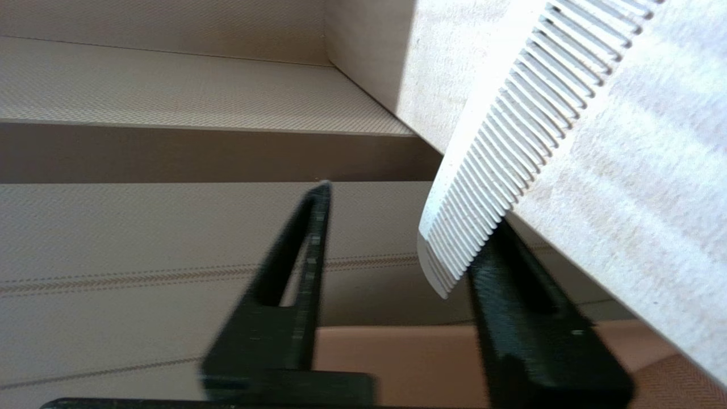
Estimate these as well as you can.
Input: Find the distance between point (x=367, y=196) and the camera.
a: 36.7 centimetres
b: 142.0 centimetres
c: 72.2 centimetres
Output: a
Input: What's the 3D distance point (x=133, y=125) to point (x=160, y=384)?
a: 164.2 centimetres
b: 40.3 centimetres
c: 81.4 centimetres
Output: b
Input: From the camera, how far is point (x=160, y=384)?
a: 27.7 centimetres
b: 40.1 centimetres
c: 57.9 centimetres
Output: b
